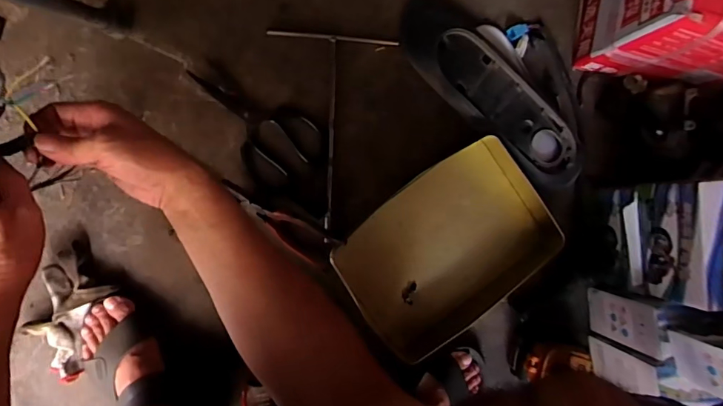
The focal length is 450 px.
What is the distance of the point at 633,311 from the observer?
649 millimetres

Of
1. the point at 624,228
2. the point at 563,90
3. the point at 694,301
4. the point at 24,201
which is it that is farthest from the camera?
the point at 563,90

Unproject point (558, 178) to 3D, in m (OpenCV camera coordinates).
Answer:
(0.313, -0.038, 0.705)

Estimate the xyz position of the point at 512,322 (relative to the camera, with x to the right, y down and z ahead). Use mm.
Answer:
(242, 191, 710)

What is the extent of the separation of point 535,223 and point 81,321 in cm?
68.2

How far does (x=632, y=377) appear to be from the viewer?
0.660 m

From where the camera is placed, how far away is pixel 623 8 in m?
0.633

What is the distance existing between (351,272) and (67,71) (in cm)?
48.4

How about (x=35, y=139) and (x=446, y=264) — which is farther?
(x=446, y=264)

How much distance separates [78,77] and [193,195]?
1.212ft

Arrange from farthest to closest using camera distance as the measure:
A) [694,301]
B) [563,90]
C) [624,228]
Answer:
[563,90] > [624,228] > [694,301]

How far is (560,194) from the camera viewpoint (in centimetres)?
71.9

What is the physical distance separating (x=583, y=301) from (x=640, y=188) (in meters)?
0.212

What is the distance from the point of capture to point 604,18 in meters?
0.673

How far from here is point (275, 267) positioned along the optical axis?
38.9 cm

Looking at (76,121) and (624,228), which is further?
(624,228)

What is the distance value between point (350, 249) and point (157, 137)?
0.357 metres

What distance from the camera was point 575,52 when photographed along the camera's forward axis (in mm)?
729

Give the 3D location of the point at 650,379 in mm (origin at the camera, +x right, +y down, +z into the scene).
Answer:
(407, 249, 628)

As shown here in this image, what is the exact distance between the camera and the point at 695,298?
22.15 inches

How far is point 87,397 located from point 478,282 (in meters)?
0.601

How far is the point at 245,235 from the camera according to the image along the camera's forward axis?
0.391 m

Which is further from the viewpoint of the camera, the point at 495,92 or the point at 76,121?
the point at 495,92
